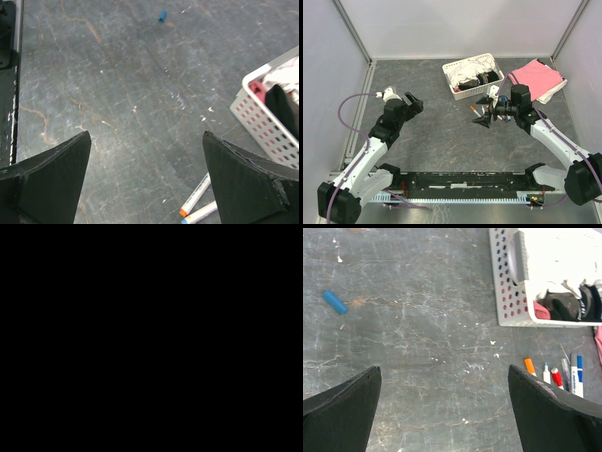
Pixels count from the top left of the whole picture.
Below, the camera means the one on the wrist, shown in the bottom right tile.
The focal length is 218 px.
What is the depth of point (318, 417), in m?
0.075
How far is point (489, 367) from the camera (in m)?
0.377
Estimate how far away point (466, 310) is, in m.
0.366
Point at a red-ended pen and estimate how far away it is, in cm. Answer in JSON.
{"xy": [557, 377], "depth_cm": 45.7}
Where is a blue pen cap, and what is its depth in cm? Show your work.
Location: (335, 302)
Edges: (324, 292), (345, 312)
Size in pixels = sqrt((345 - 324)^2 + (312 - 292)^2) = 29 px
True size ≈ 3.3 cm
Depth = focal length * true size / size in pixels = 218 * 3.3 / 29 = 24.8 cm
